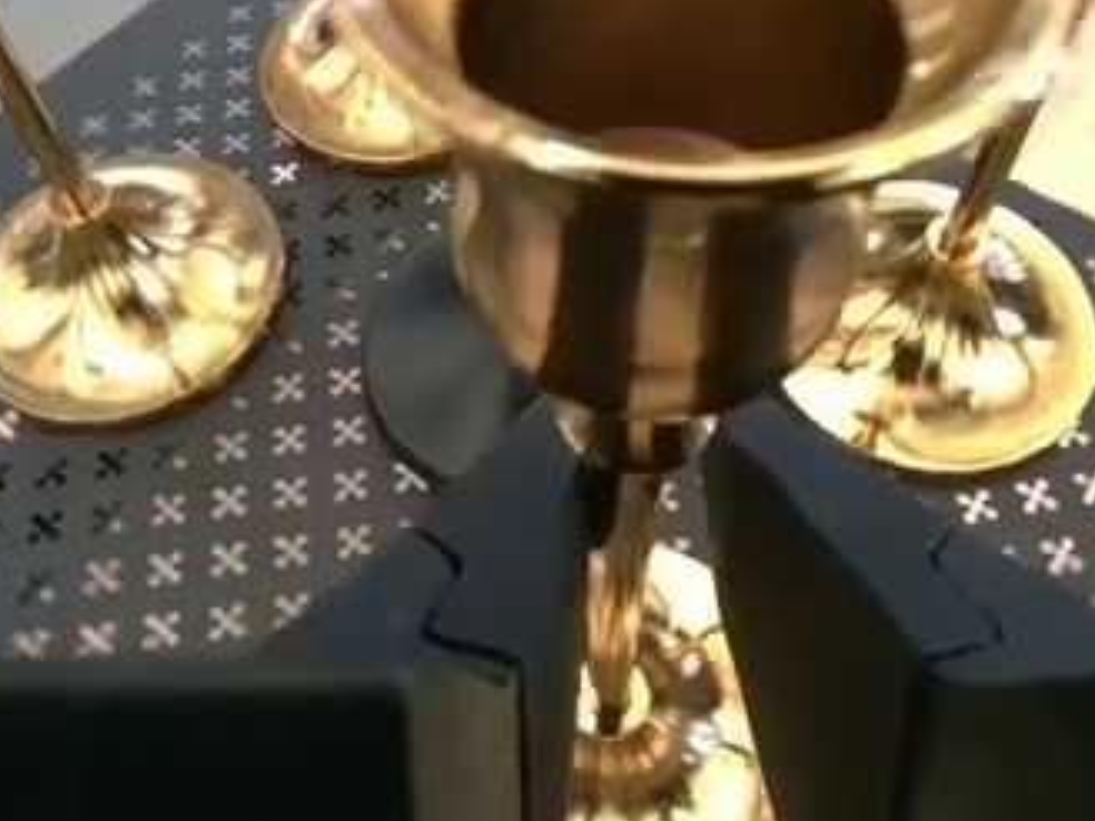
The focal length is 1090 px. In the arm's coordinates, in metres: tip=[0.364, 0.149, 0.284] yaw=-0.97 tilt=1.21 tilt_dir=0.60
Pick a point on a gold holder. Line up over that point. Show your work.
Gold holder: at (686, 15)
Where the gripper would land: (625, 793)
Offset right in the picture ~ 0.000 m
Offset up in the picture ~ 0.009 m
Picture right, in the arm's axes = (cos(yaw), sin(yaw)) = (cos(-0.97), sin(-0.97)) = (0.565, -0.825)
Picture up, in the arm's axes = (-sin(yaw), cos(yaw)) = (0.825, 0.565)
Move = offset right * picture right + offset up * picture up = 0.000 * (0.565, -0.825) + 0.009 * (0.825, 0.565) = (0.007, 0.005) m
Target = tip + move = (0.364, 0.149) + (0.007, 0.005) = (0.371, 0.154) m
Distance to move = sqrt(0.007**2 + 0.005**2) = 0.009 m
Lined up before the move (within 0.02 m)? 0.009 < 0.02, so yes
